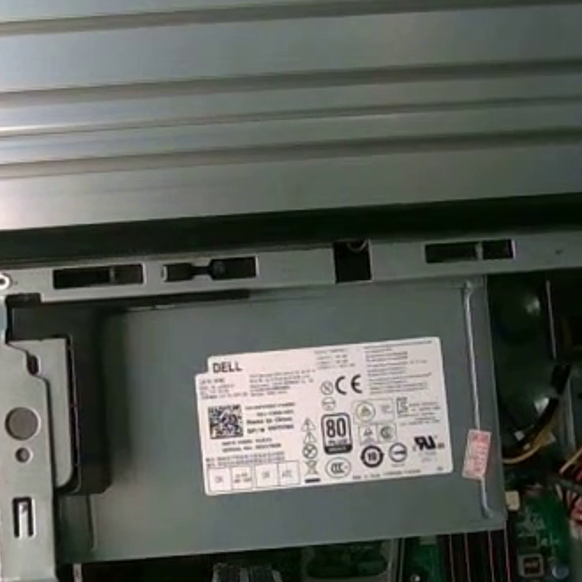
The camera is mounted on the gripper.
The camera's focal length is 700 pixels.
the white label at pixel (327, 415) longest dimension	7.7 cm
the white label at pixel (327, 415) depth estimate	21.6 cm
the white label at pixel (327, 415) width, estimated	4.3 cm
